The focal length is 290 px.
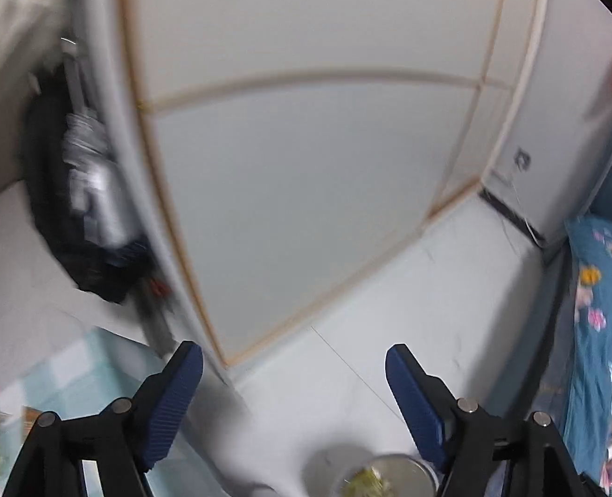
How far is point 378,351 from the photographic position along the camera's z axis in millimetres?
807

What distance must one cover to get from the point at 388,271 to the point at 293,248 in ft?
2.086

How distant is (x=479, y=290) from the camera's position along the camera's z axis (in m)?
1.016

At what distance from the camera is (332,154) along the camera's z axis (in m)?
0.387

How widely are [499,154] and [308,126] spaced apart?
139.3cm

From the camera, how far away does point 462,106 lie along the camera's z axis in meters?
0.576

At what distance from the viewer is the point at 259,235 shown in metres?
0.395

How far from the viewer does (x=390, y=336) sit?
2.772ft

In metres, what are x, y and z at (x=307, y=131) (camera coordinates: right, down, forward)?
(0.003, -0.141, 0.327)

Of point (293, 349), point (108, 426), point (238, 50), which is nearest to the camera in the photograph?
point (108, 426)

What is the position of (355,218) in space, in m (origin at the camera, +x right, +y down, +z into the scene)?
(0.100, -0.061, 0.572)

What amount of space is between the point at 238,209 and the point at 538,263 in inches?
63.41

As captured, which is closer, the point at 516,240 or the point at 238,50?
the point at 238,50

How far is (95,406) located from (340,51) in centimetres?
51.8

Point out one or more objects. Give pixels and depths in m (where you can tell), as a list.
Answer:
- round grey trash bin [426,470]: 0.401 m
- blue flowered cover [610,330]

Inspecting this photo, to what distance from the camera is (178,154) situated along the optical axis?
0.234 metres

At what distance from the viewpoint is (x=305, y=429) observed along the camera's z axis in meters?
0.634

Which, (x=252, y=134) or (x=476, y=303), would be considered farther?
(x=476, y=303)
